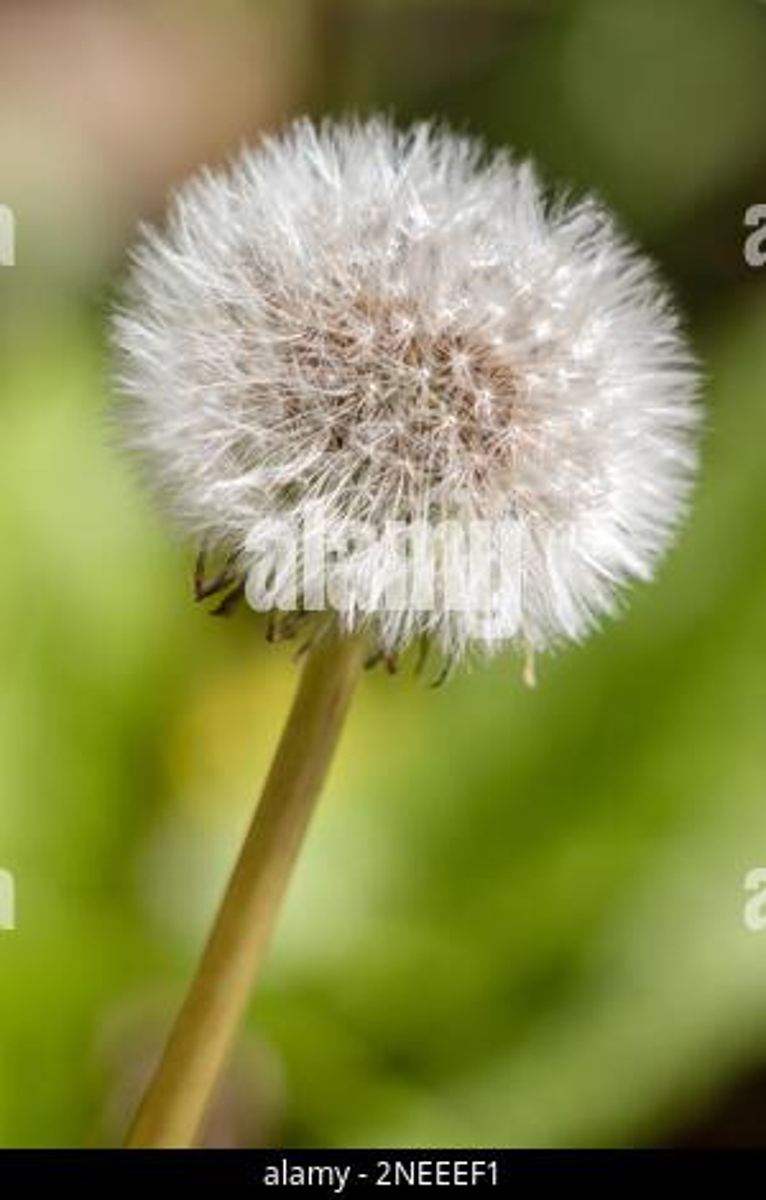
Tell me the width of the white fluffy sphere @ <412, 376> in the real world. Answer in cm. 4.6 centimetres
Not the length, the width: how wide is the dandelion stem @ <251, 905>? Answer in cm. 0.4 centimetres
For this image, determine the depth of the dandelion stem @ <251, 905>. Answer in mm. 208 millimetres
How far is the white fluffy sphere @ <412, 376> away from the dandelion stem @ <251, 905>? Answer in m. 0.042 metres
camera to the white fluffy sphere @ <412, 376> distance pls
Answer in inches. 8.6 inches
